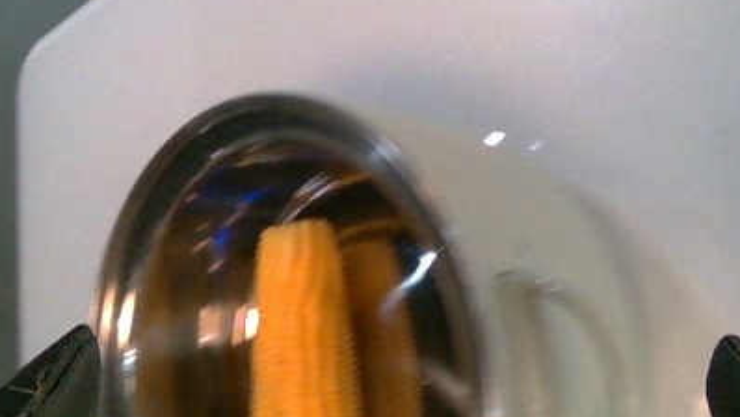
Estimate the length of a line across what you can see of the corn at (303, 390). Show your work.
Actual size ≈ 4.6 cm
Endpoints: (254, 393), (358, 387)
Apparent size = √((358 - 254)² + (393 - 387)²) = 104 px
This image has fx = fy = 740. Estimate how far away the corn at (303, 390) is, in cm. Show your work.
Distance from the camera = focal length · actual size / apparent size = 740 · 4.6 / 104 = 32.7 cm
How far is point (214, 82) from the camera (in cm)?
56.6
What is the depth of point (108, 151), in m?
0.649
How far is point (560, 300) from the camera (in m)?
0.273
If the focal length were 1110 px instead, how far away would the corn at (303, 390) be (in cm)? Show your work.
Distance from the camera = focal length · actual size / apparent size = 1110 · 4.6 / 104 = 49.1 cm
